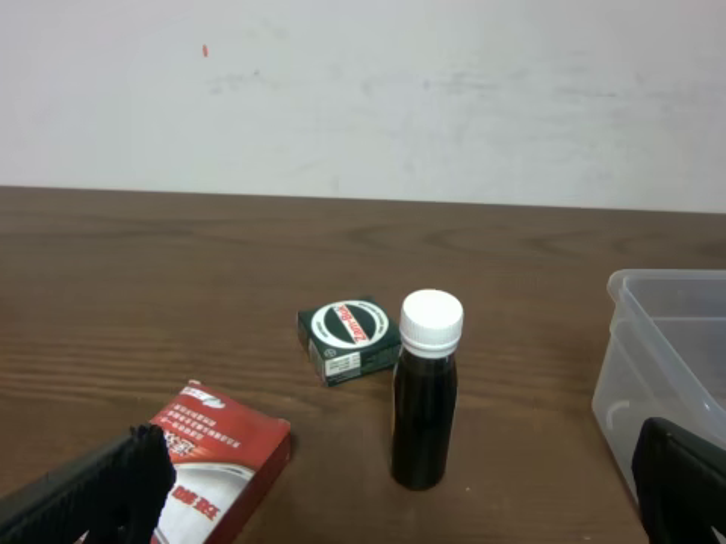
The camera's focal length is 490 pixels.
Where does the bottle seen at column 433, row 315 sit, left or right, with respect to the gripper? Right
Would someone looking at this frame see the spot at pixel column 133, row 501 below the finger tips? Yes
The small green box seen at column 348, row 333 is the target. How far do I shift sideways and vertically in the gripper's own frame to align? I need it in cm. Left by 3.0 centimeters / down by 12.0 centimeters
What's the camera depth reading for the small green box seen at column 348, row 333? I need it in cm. 34.9 centimeters
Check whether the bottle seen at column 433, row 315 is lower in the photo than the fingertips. No
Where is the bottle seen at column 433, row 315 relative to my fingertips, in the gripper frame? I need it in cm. Right by 2.0 centimeters / down by 4.6 centimeters / forward by 12.6 centimeters
